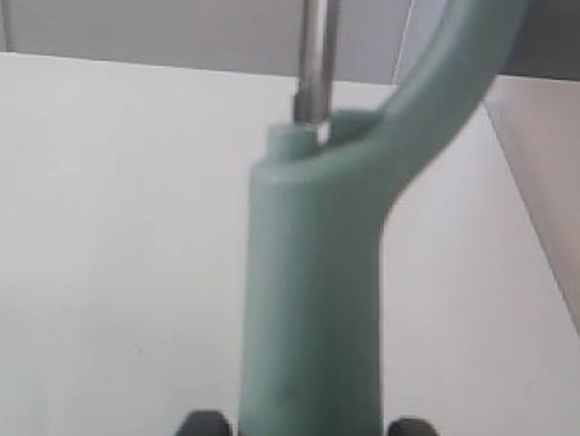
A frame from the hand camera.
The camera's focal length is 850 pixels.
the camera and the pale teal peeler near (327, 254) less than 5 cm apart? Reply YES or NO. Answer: NO
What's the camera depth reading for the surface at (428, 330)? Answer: about 54.2 cm
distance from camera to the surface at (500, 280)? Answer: about 58.8 cm
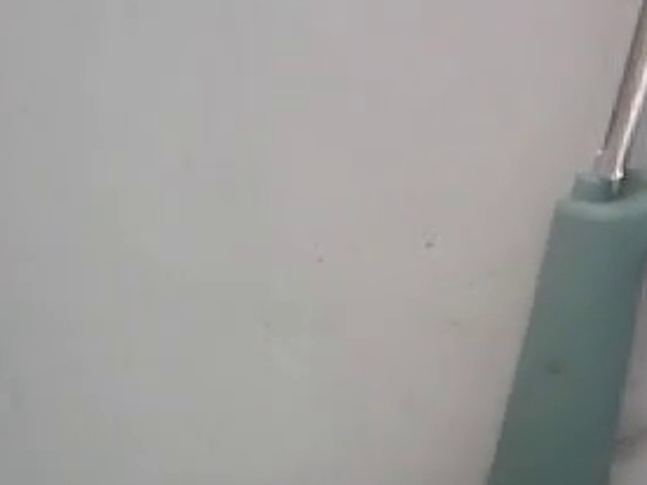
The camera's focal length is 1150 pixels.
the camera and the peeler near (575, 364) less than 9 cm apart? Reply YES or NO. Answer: NO
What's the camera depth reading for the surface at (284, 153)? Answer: about 19.8 cm
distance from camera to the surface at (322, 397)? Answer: about 20.7 cm
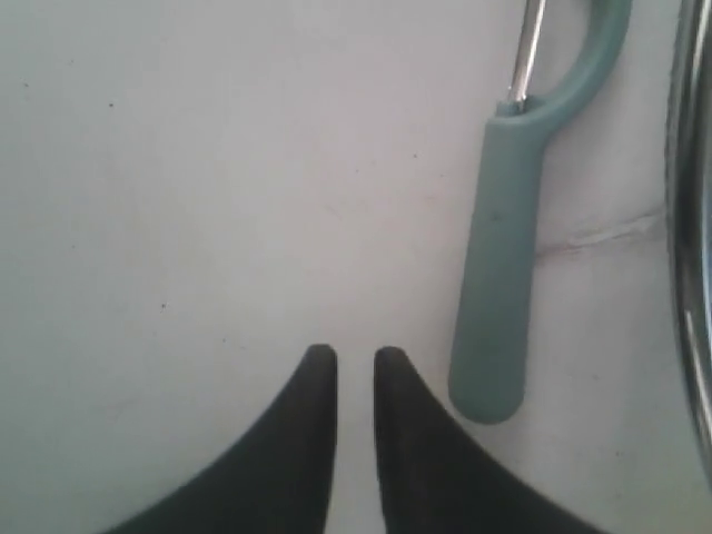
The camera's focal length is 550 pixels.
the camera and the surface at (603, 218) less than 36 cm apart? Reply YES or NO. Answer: YES
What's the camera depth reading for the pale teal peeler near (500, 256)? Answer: about 16.3 cm
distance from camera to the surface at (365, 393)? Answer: about 19.4 cm
